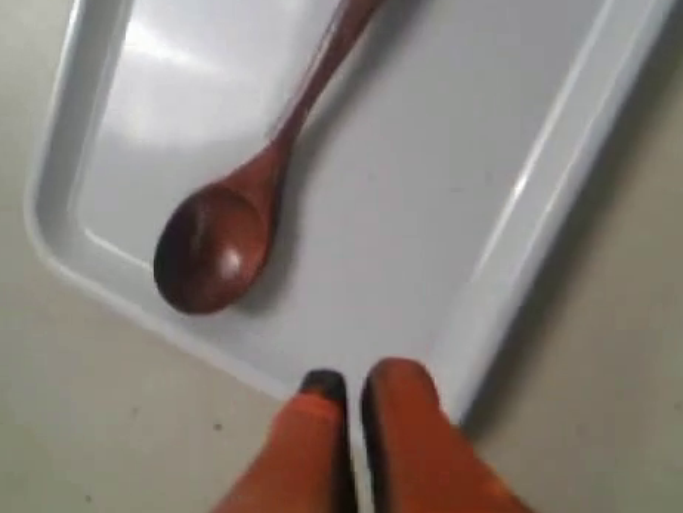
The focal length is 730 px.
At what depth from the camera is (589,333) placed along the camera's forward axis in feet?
0.774

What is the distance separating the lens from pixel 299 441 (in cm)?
9.2

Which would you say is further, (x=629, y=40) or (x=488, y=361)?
(x=488, y=361)

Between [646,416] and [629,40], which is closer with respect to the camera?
[629,40]

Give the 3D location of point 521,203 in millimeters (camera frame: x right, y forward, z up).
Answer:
(58, 234, 17)

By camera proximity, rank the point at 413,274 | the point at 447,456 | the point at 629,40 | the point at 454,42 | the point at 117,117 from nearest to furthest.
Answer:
the point at 447,456
the point at 629,40
the point at 454,42
the point at 413,274
the point at 117,117

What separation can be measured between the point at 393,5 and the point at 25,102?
0.165 m

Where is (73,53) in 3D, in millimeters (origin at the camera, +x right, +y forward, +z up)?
(-105, 286, 80)

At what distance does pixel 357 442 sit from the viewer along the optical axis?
274mm

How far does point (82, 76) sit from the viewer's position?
28.6 cm

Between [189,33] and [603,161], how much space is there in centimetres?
15.5

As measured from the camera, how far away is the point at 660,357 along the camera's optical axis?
0.751ft

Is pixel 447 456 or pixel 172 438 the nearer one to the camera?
pixel 447 456

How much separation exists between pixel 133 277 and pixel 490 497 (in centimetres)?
24.1

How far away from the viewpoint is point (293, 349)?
0.913 ft

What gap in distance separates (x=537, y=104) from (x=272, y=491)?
0.178 m

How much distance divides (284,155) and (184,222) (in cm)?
4.5

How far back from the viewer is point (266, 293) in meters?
0.278

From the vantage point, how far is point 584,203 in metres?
0.229

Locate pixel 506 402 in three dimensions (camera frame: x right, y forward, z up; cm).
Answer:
(5.6, 25.1, -5.0)

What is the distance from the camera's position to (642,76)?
0.215 m

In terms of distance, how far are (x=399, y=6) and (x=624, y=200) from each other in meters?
0.095

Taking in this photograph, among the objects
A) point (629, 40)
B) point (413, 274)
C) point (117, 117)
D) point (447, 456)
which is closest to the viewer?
point (447, 456)
